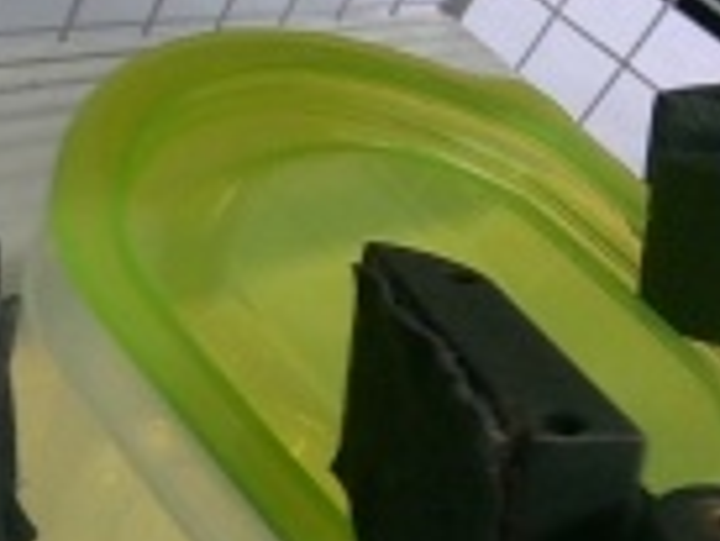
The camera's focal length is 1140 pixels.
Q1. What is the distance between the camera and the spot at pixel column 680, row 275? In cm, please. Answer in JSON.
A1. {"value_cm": 15.5}

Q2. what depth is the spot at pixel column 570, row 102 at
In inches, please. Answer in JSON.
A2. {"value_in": 15.4}

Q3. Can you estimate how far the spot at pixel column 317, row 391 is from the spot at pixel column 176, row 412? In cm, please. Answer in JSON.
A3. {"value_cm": 3.4}

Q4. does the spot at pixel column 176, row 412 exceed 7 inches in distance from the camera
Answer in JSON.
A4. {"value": false}

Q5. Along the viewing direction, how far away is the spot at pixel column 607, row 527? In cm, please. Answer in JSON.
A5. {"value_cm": 7.5}

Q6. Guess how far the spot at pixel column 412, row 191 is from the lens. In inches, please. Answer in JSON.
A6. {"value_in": 6.5}

